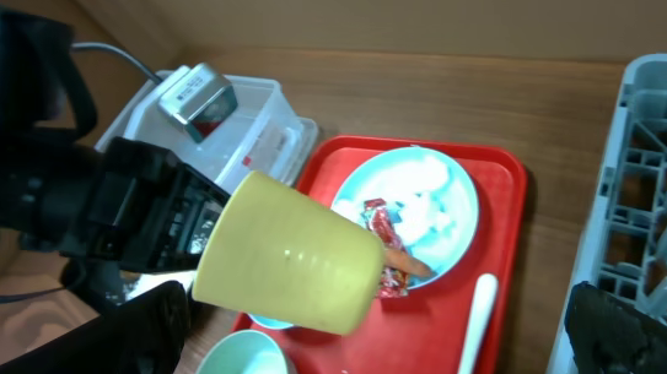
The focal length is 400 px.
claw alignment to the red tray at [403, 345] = Right 3 centimetres; down 28 centimetres.
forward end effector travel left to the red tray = 22 centimetres.
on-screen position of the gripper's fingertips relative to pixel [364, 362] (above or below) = Above.
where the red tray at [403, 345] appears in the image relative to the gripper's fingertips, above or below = Below.
